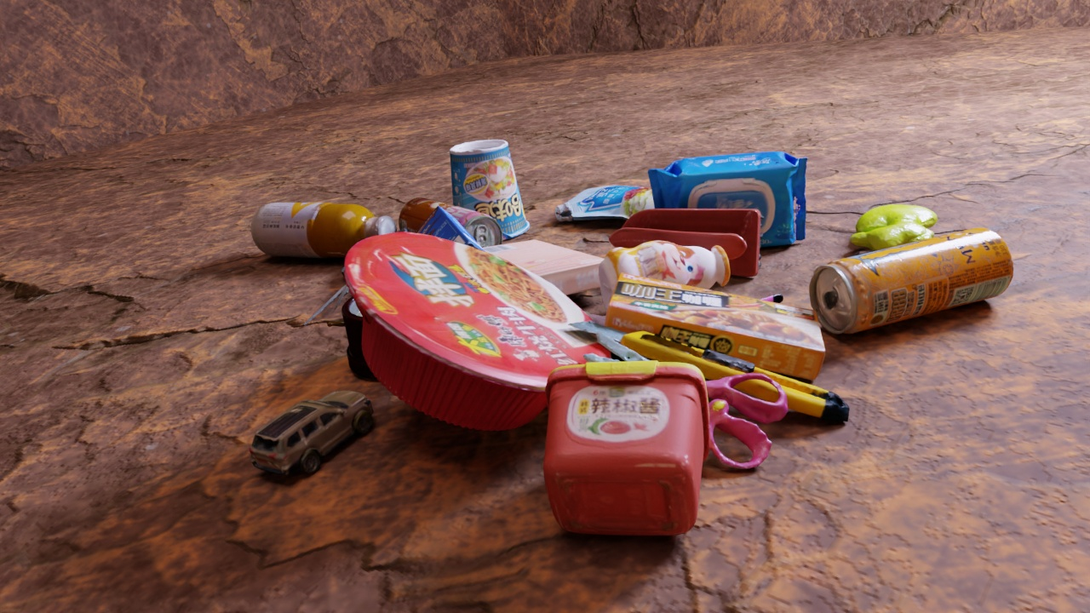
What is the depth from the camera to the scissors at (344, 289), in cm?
82.7
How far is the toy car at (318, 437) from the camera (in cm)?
53.8
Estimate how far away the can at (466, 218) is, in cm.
90.3
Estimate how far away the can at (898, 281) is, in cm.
61.0
